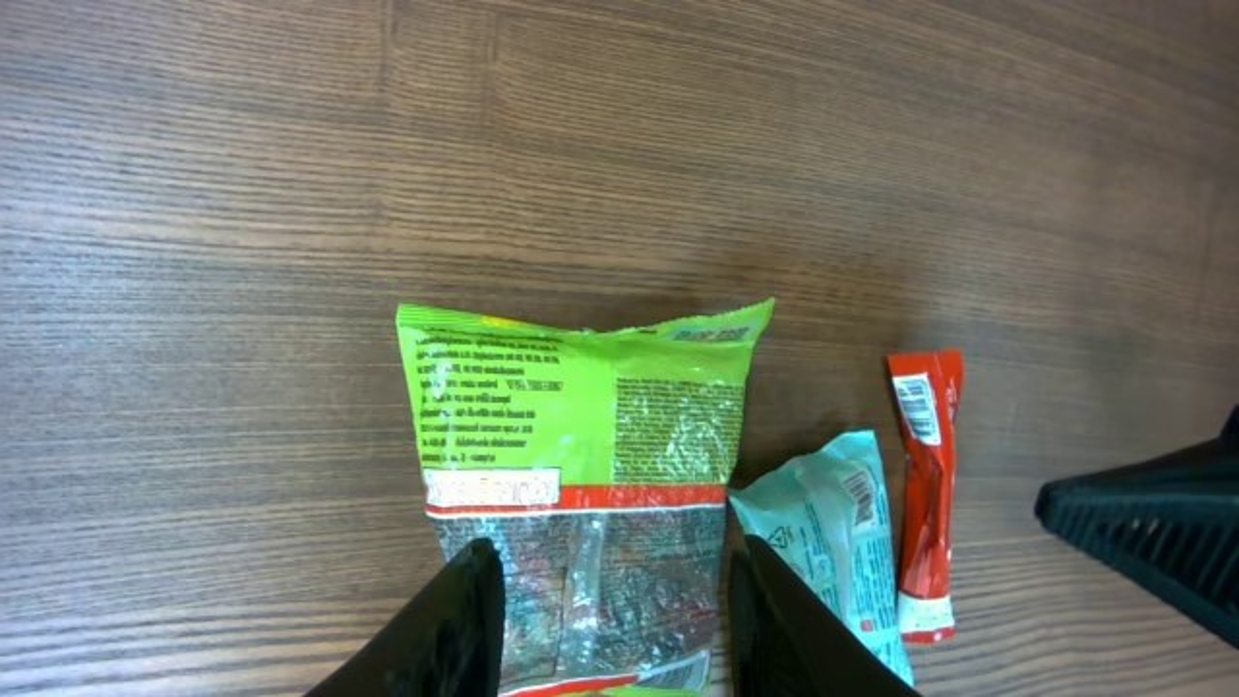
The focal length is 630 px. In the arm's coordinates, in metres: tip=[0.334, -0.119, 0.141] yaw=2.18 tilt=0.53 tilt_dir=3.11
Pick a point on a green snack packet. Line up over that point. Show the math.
Green snack packet: pixel (577, 423)
Going straight down, the gripper lands at: (495, 437)
Error right in the image ≈ 0.029 m
Error up in the image ≈ 0.003 m
Image right, in the arm's axes = (cos(yaw), sin(yaw)) = (cos(2.18), sin(2.18)) = (-0.572, 0.820)
Image up, in the arm's axes = (-sin(yaw), cos(yaw)) = (-0.820, -0.572)
Move = error right * image right + error up * image up = 0.029 * (-0.572, 0.820) + 0.003 * (-0.820, -0.572) = (-0.019, 0.022) m
New position = tip + move = (0.334, -0.119) + (-0.019, 0.022) = (0.315, -0.097) m
Distance to move = sqrt((-0.019)^2 + 0.022^2) = 0.029 m
Lined up before moving (within 0.02 m)? 0.029 >= 0.02, so no
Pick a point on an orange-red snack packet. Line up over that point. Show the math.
Orange-red snack packet: pixel (926, 374)
Going straight down, the gripper lands at: (495, 437)
Error right in the image ≈ 0.197 m
Error up in the image ≈ 0.016 m
Image right, in the arm's axes = (cos(yaw), sin(yaw)) = (cos(2.18), sin(2.18)) = (-0.572, 0.820)
Image up, in the arm's axes = (-sin(yaw), cos(yaw)) = (-0.820, -0.572)
Move = error right * image right + error up * image up = 0.197 * (-0.572, 0.820) + 0.016 * (-0.820, -0.572) = (-0.126, 0.152) m
New position = tip + move = (0.334, -0.119) + (-0.126, 0.152) = (0.208, 0.033) m
Distance to move = sqrt((-0.126)^2 + 0.152^2) = 0.197 m
Lined up before moving (within 0.02 m)? 0.197 >= 0.02, so no
